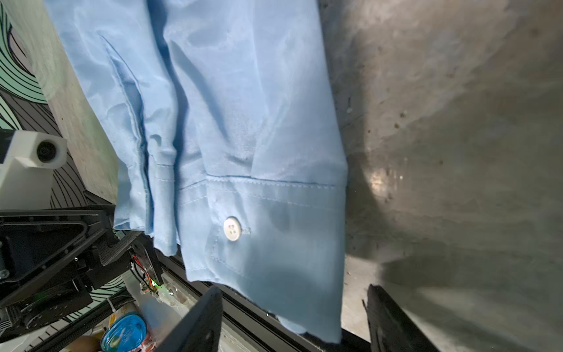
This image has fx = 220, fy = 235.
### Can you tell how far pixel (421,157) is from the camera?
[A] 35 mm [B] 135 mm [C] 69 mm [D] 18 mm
C

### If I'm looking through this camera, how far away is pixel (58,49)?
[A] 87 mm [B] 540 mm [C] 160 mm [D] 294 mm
D

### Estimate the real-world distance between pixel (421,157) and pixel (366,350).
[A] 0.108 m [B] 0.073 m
A

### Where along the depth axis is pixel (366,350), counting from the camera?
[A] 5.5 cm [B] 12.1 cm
B

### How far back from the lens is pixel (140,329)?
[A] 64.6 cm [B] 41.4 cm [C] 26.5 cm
A

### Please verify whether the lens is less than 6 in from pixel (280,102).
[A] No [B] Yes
B

